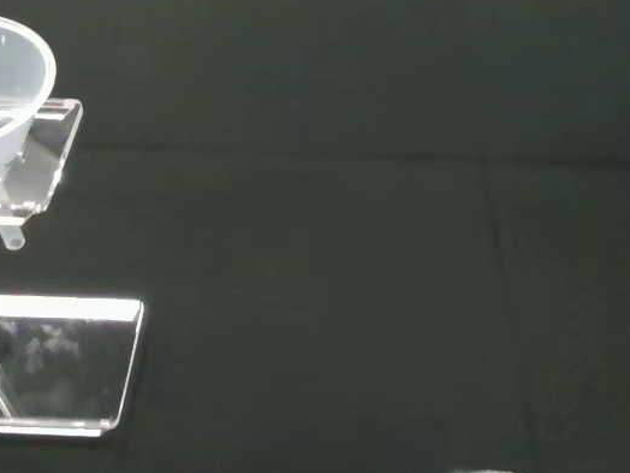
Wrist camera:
The surface at <357, 33> sits 75.1 cm from the camera.
Comparing how far the surface at <334, 392> and the surface at <206, 99> are from the camera, the farther is the surface at <206, 99>.
The distance between the camera and the surface at <495, 300> comes out to 52.7 cm.
